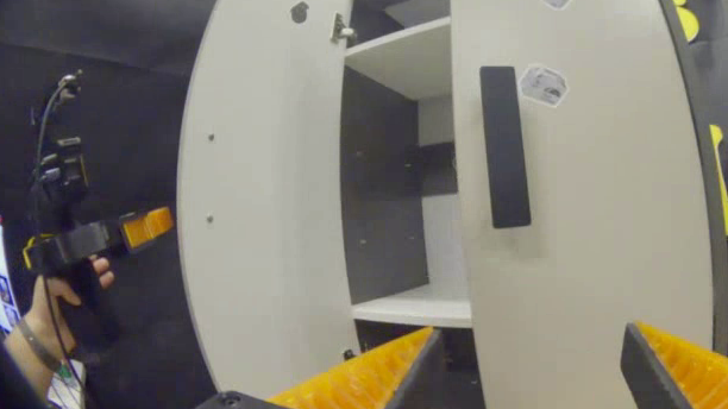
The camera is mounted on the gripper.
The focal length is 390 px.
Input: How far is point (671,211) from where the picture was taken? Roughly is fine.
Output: 27 centimetres.
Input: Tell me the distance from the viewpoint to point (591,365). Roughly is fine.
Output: 28 centimetres.
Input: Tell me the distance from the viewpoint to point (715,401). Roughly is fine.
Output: 6 centimetres.
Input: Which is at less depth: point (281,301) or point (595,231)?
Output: Point (595,231).
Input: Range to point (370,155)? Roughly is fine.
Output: 67 centimetres.
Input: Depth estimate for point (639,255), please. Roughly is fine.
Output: 28 centimetres.
